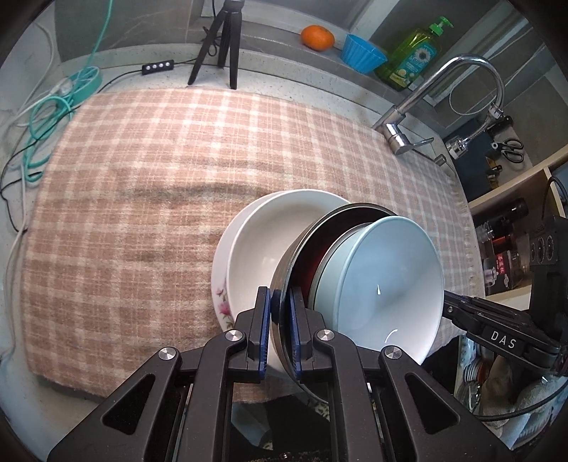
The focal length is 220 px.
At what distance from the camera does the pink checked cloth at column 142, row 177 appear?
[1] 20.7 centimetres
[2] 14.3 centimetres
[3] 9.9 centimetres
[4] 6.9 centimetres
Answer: [1]
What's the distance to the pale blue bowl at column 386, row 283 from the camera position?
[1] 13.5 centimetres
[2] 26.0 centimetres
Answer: [1]
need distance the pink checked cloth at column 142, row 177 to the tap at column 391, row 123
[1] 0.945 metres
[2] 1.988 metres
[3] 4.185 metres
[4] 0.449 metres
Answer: [4]
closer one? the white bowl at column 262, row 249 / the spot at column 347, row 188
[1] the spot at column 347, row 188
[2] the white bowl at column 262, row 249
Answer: [2]
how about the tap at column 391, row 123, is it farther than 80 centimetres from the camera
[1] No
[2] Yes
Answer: [1]
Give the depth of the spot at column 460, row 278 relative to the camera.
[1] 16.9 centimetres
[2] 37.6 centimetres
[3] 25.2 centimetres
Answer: [2]
